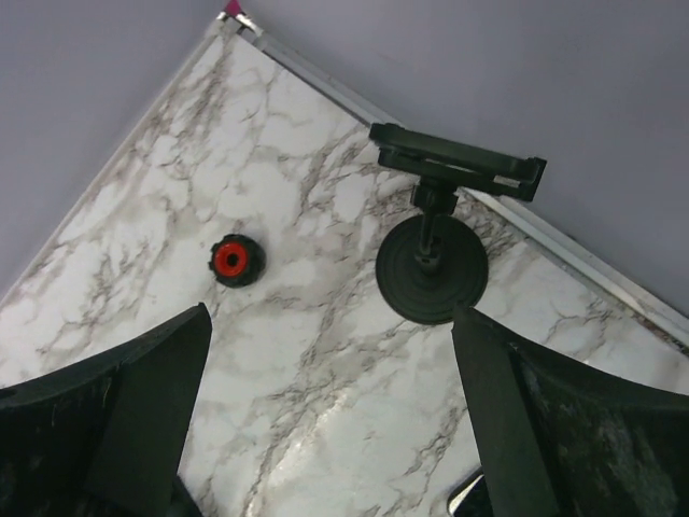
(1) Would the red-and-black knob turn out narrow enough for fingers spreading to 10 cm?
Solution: Yes.
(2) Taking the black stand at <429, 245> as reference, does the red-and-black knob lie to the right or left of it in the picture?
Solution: Left.
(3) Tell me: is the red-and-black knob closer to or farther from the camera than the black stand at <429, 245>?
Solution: Farther.
